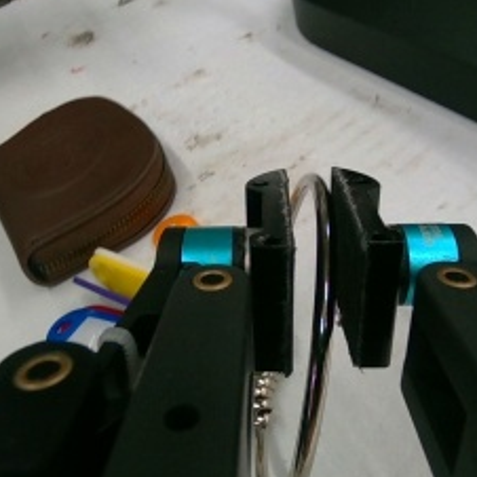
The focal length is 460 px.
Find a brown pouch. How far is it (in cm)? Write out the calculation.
Location: (74, 178)
Opposite edges: (3, 224), (157, 141)
Span in the image = √((157 − 3)² + (224 − 141)²) = 175 px
Physical span ≈ 8.0 cm
Depth = focal length × physical span ÷ span in the image = 460 × 8.0 ÷ 175 = 21.0 cm
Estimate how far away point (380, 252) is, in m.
0.084
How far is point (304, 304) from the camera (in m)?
0.181
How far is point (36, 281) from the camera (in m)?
0.205
